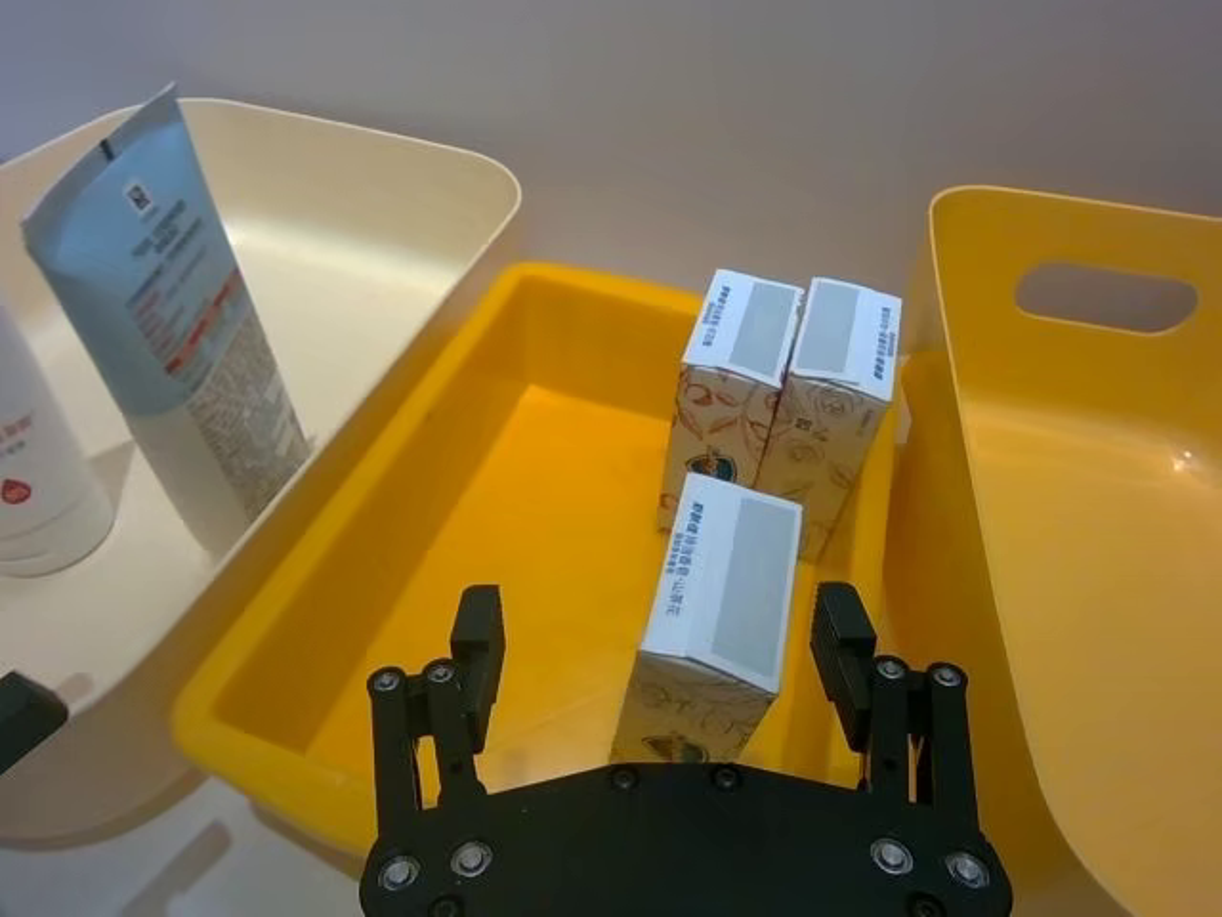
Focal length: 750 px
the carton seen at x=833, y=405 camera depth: 25.7 centimeters
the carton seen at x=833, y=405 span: 8.7 centimeters
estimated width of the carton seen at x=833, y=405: 3.3 centimeters
